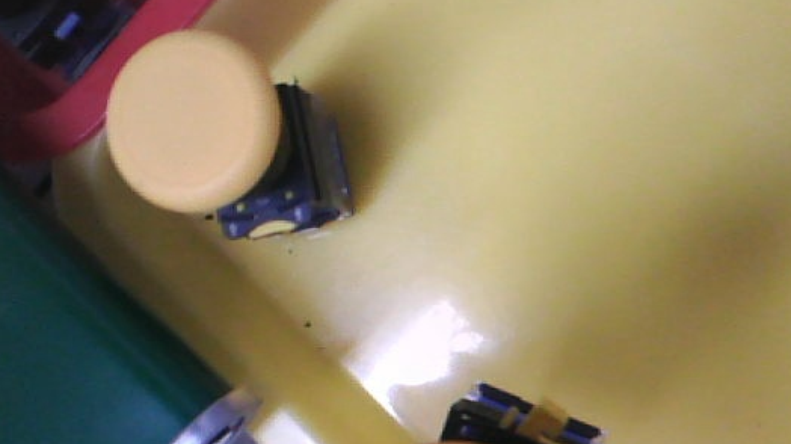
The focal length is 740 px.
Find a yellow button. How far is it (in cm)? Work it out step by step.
Pixel: (193, 103)
Endpoints: (130, 184), (256, 58)
Apparent size = √((256 − 130)² + (184 − 58)²) = 178 px
True size ≈ 3.9 cm
Depth = focal length × true size ÷ apparent size = 740 × 3.9 ÷ 178 = 16.2 cm
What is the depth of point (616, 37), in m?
0.227
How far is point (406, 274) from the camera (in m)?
0.233
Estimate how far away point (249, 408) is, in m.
0.181
